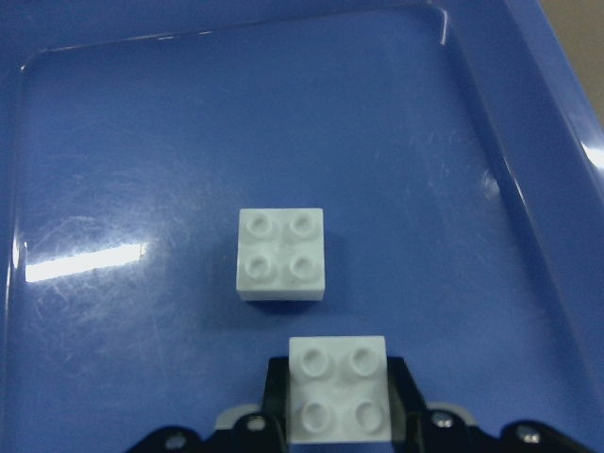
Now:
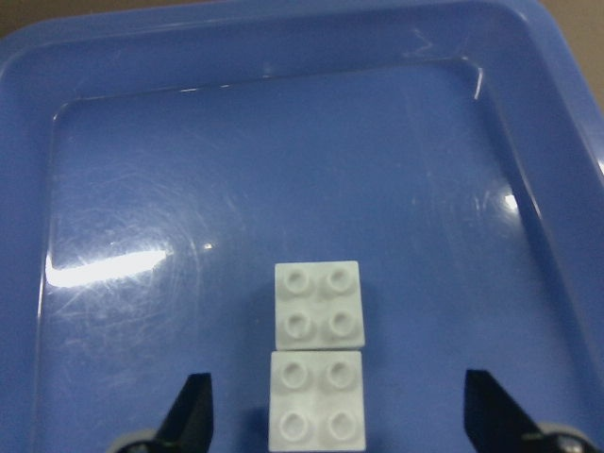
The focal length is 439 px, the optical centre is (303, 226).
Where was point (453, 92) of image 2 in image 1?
[420, 36]
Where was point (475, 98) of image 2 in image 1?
[442, 43]
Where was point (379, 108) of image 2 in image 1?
[346, 52]
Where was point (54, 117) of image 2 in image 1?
[21, 67]
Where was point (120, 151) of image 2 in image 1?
[87, 100]
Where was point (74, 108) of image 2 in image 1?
[41, 59]
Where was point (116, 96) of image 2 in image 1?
[83, 47]
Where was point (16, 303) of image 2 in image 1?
out of view
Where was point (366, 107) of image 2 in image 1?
[333, 52]
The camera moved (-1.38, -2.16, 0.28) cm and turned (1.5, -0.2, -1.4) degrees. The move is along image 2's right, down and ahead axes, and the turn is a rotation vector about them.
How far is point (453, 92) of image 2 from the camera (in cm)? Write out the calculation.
Same point in image 1: (420, 36)
Lens distortion: small
Corrected for the turn = (420, 36) rotated by (-1.5, 0.2, 1.4) degrees = (425, 52)
Disparity in y = 52 - 92 = -40 px
Pixels from centre = 52 - 226 = -174 px
Depth = (focal length · move down - pixels from centre · move ahead) / disparity = (439 · (-2.16) - (-174) · 0.28) / (-40) = (-948.24 - (-48.72)) / (-40) = -899.52 / (-40) = 22.5 cm
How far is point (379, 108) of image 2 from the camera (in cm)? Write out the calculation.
Same point in image 1: (346, 52)
Lens distortion: small
Corrected for the turn = (346, 52) rotated by (-1.5, 0.2, 1.4) degrees = (351, 66)
Disparity in y = 66 - 108 = -42 px
Pixels from centre = 66 - 226 = -160 px
Depth = (focal length · move down - pixels from centre · move ahead) / disparity = (439 · (-2.16) - (-160) · 0.28) / (-42) = (-948.24 - (-44.8)) / (-42) = -903.44 / (-42) = 21.5 cm
